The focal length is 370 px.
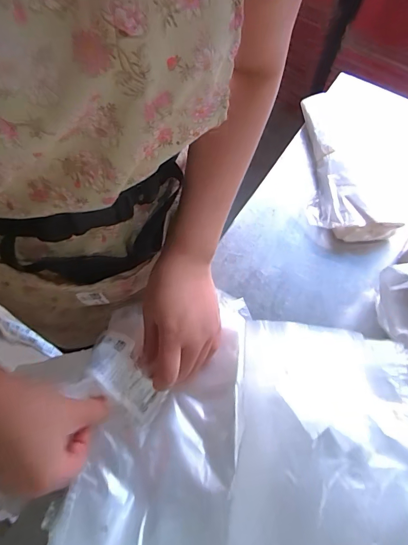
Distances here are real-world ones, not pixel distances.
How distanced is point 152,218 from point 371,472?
0.29m

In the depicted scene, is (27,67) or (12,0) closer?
(12,0)

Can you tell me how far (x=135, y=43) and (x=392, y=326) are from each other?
385mm

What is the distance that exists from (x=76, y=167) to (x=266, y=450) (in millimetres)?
276

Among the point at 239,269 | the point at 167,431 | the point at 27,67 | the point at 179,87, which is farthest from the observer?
the point at 239,269

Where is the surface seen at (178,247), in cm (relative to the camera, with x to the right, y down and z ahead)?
(-2.4, -3.1, 37.9)

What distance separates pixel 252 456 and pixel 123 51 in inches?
12.97

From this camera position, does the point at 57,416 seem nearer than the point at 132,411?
Yes

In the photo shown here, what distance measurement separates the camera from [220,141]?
370 mm

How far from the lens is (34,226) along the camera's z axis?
330 mm

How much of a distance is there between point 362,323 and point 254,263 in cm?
14.2

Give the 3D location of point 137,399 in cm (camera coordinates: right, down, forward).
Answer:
(-6.6, 12.0, 42.0)

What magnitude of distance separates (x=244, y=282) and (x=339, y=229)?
0.14 meters

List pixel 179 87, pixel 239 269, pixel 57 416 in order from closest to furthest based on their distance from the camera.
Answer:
pixel 179 87, pixel 57 416, pixel 239 269

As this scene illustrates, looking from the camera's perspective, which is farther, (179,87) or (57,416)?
(57,416)

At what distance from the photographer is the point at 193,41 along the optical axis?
0.17 meters

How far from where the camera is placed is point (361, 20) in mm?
976

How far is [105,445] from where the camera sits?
0.41m

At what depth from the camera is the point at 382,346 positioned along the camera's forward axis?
1.203 feet

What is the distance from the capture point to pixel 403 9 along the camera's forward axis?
0.90 meters

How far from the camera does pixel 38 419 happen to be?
13.68 inches

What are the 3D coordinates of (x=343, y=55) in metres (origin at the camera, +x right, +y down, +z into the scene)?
(0.448, -0.702, 1.049)

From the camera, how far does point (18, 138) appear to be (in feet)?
0.59
